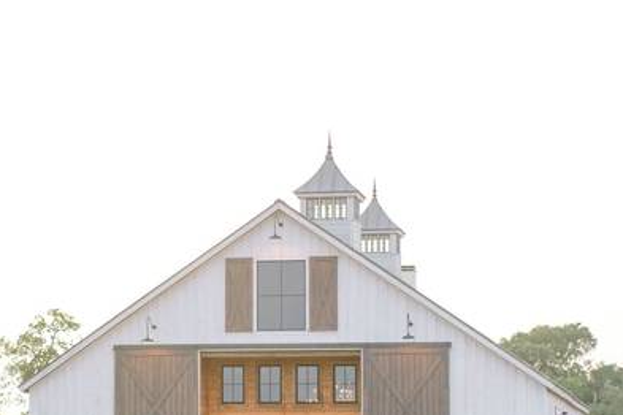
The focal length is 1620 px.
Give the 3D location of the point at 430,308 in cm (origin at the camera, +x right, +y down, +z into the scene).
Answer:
(271, 230, 3720)

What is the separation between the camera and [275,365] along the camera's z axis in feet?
130

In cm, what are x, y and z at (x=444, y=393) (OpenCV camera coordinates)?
(301, 422, 3687)

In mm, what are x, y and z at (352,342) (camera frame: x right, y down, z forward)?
(943, 3118, 37309)

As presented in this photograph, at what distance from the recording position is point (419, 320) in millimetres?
37276

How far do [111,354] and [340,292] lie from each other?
5607 millimetres

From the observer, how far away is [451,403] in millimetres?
36844

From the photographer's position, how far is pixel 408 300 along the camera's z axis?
37426 millimetres

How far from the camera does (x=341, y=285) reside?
123 ft

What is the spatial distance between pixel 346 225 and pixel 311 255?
8.69m

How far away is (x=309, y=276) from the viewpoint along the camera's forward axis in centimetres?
3747

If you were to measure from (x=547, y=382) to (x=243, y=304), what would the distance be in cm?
715

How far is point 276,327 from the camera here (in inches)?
1476

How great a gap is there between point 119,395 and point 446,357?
7656 millimetres

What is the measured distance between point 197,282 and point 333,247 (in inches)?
131

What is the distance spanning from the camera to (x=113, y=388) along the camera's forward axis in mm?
37955

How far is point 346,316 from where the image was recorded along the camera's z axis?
123 ft

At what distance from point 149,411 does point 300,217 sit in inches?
225
